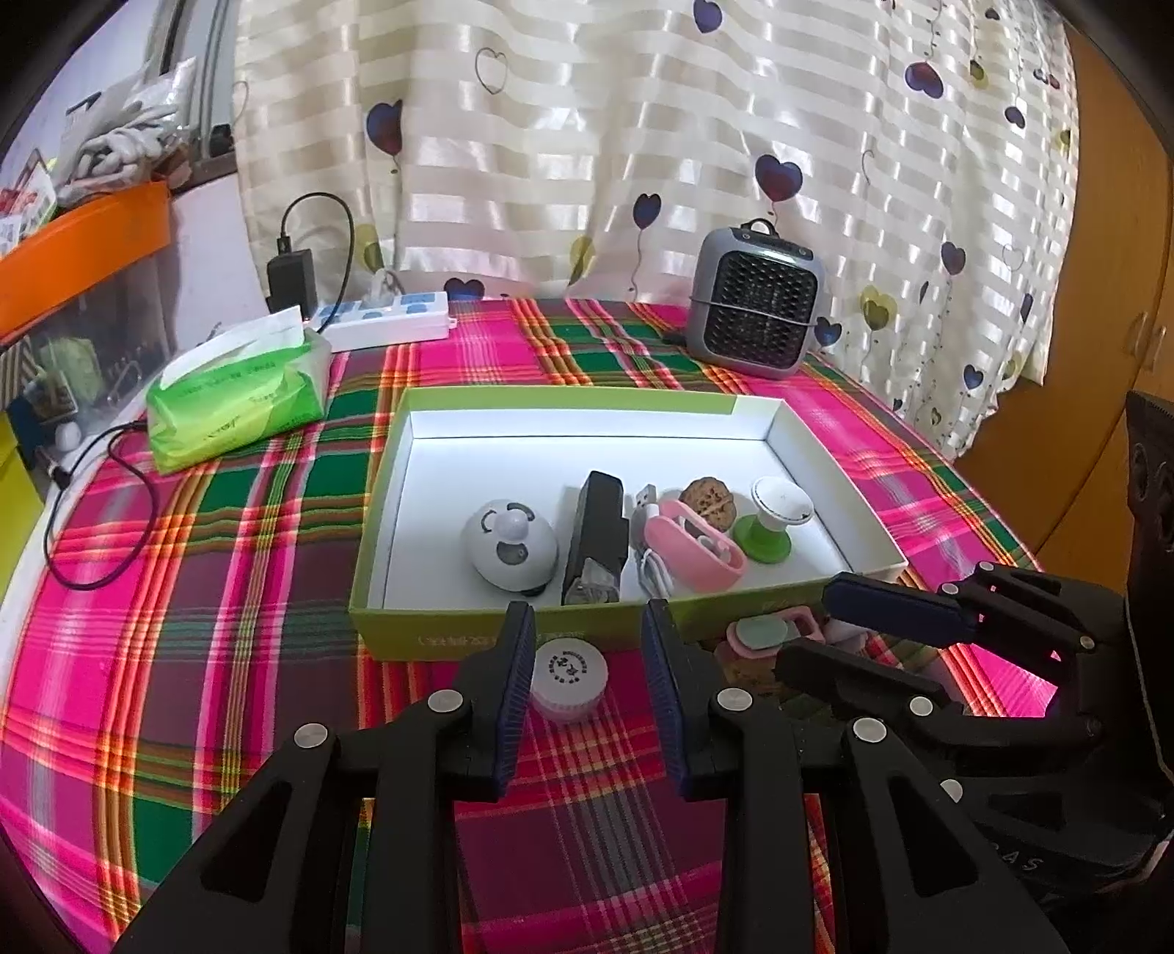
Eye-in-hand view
[request] Suppose someone exchanges the positions of the white ball-shaped gadget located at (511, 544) and the pink clip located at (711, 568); where would the pink clip sit relative to the white ball-shaped gadget in the photo, left or right? Format: JSON
[reply] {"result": "left"}
[request] If only the right half of the picture were kept, would the green tissue pack be cropped out? Format: JSON
[reply] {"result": "yes"}
[request] Scanning the image from right to left, is the green tissue pack passed before the white ball-shaped gadget? Format: JSON
[reply] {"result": "no"}
